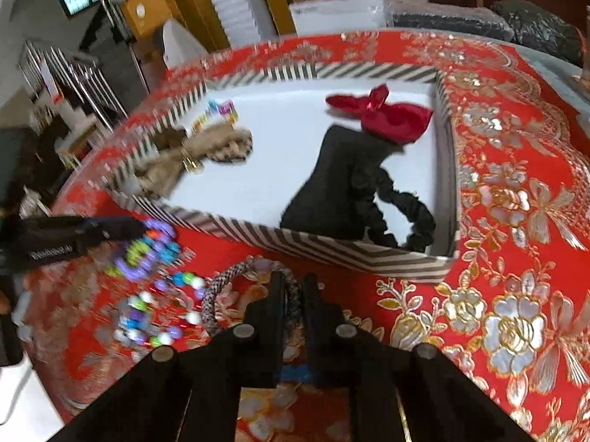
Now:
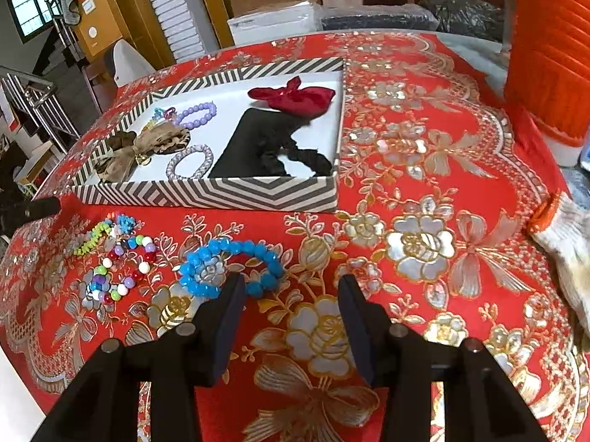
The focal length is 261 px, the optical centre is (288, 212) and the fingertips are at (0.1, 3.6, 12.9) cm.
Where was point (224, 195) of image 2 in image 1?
[306, 249]
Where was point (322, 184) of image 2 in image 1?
[439, 264]
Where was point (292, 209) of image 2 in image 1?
[388, 275]
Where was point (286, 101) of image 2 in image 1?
[380, 122]
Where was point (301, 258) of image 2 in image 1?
[393, 341]
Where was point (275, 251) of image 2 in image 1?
[363, 328]
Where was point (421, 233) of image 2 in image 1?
[518, 319]
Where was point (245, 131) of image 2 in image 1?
[331, 159]
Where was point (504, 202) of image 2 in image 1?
out of view
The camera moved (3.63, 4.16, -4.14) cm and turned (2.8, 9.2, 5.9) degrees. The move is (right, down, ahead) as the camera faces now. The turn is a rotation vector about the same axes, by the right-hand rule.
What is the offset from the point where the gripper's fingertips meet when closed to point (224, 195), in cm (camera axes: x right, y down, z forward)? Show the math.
Same point in image 1: (306, 249)
Lens distortion: small
Without the rotation = (306, 249) rotated by (-2.8, -9.2, -5.9) degrees = (268, 262)
Parallax in y = 262 − 195 = 67 px
Pixels from centre = 262 − 212 = 50 px
Depth = (focal length × move down − pixels from centre × move ahead) ÷ parallax = (261 × 4.16 − 50 × (-4.14)) ÷ 67 = (1085.76 − (-207)) ÷ 67 = 1292.76 ÷ 67 = 19.3 cm
Right of the camera ≈ -4.9 cm
Down from the camera ≈ -1.4 cm
Offset = (right, down, depth) − fingertips = (-4.9, -1.4, 19.3) − (0.1, 3.6, 12.9) = (-5.0, -5.0, 6.4) cm
Would closing now pinch that exact spot? no
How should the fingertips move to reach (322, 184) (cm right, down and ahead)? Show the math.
Same point in image 1: (439, 264)
Lens distortion: noticeable, but triangulation still works here
Without the rotation = (439, 264) rotated by (-2.8, -9.2, -5.9) degrees = (393, 260)
Parallax in y = 260 − 184 = 76 px
Pixels from centre = 260 − 212 = 48 px
Depth = (focal length × move down − pixels from centre × move ahead) ÷ parallax = (261 × 4.16 − 48 × (-4.14)) ÷ 76 = (1085.76 − (-198.72)) ÷ 76 = 1284.48 ÷ 76 = 16.9 cm
Right of the camera = (x − centre x) × depth ÷ focal length = (322 − 288) × 16.9 ÷ 261 = 2.2 cm
Down from the camera = (y − centre y) × depth ÷ focal length = (184 − 212) × 16.9 ÷ 261 = -1.8 cm
Offset = (right, down, depth) − fingertips = (2.2, -1.8, 16.9) − (0.1, 3.6, 12.9) = (2.1, -5.4, 4.0) cm
Would closing now pinch that exact spot? no
